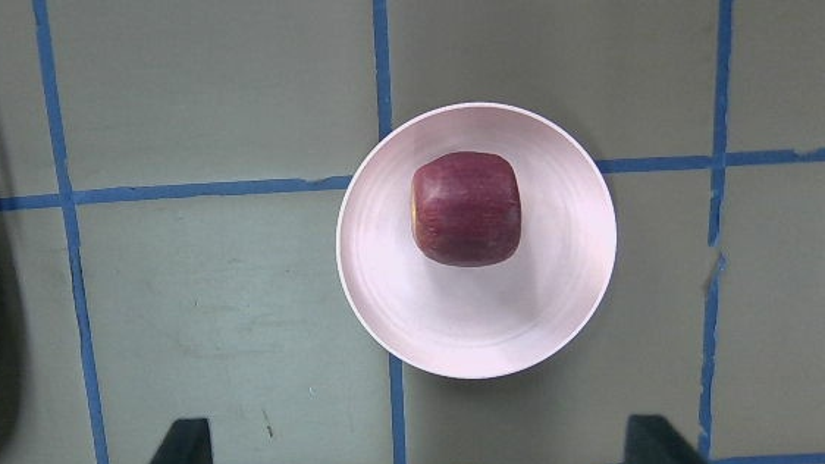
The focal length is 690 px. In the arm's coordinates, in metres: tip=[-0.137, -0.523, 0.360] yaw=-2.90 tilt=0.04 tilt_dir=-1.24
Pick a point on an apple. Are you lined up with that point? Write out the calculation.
Apple: at (464, 193)
Where the gripper would land: (395, 241)
Gap right in the picture ≈ 0.043 m
Gap up in the picture ≈ 0.039 m
Picture right, in the arm's axes = (cos(yaw), sin(yaw)) = (cos(-2.90), sin(-2.90)) = (-0.971, -0.239)
Picture up, in the arm's axes = (-sin(yaw), cos(yaw)) = (0.239, -0.971)
Move = gap right × picture right + gap up × picture up = 0.043 × (-0.971, -0.239) + 0.039 × (0.239, -0.971) = (-0.032, -0.048) m
New position = tip + move = (-0.137, -0.523) + (-0.032, -0.048) = (-0.169, -0.571) m
Length of the move = √((-0.032)² + (-0.048)²) = 0.058 m
Lined up (within 0.02 m)? 0.058 ≥ 0.02, so no
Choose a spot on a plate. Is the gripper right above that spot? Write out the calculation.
Plate: at (461, 322)
Where the gripper would land: (395, 241)
Gap right in the picture ≈ 0.049 m
Gap up in the picture ≈ -0.063 m
Picture right, in the arm's axes = (cos(yaw), sin(yaw)) = (cos(-2.90), sin(-2.90)) = (-0.971, -0.239)
Picture up, in the arm's axes = (-sin(yaw), cos(yaw)) = (0.239, -0.971)
Move = gap right × picture right + gap up × picture up = 0.049 × (-0.971, -0.239) + (-0.063) × (0.239, -0.971) = (-0.063, 0.049) m
New position = tip + move = (-0.137, -0.523) + (-0.063, 0.049) = (-0.200, -0.474) m
Length of the move = √((-0.063)² + 0.049²) = 0.080 m
Lined up (within 0.02 m)? 0.080 ≥ 0.02, so no
